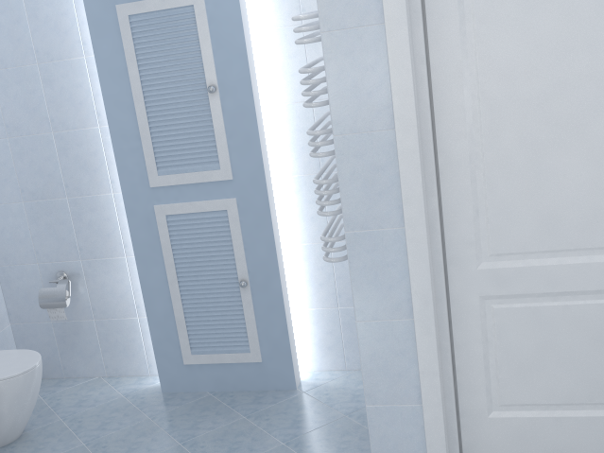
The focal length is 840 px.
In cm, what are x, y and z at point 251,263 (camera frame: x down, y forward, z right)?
(17, 387, -23)

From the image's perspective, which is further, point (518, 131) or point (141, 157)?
point (141, 157)

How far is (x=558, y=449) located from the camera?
10.1 feet

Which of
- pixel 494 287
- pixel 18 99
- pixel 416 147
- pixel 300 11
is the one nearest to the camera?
pixel 416 147

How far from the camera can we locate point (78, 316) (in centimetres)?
436

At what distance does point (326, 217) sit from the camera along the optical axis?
3.95 meters

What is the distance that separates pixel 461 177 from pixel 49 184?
2225 millimetres

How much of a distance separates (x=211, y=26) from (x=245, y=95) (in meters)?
0.32

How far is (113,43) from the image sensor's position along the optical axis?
145 inches

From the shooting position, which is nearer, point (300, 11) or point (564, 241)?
point (564, 241)

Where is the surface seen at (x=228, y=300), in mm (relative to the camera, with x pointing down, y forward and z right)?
(349, 3936, -349)

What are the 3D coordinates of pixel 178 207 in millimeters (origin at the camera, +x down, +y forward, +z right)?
(-87, 3848, -572)

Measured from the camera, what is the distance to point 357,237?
9.48 feet

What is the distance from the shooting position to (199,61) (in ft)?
12.0

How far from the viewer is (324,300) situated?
4065 mm

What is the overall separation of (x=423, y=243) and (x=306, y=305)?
1.35 meters

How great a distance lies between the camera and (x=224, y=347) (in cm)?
402

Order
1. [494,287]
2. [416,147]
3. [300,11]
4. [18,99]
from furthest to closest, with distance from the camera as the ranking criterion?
[18,99]
[300,11]
[494,287]
[416,147]

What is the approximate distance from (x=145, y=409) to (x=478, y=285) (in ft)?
6.09

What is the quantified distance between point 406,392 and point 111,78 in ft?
6.24

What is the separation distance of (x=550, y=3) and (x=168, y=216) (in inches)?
76.3

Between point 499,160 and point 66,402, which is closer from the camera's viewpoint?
point 499,160

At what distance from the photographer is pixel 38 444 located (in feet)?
12.4
